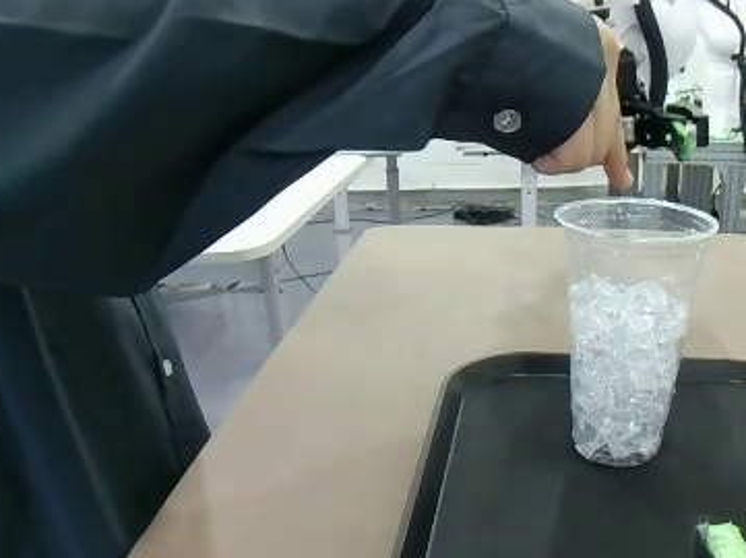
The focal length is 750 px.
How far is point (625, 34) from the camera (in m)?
0.61
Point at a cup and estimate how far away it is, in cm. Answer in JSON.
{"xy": [631, 335], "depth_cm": 40.1}
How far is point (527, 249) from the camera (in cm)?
81.8
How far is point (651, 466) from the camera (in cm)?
44.5
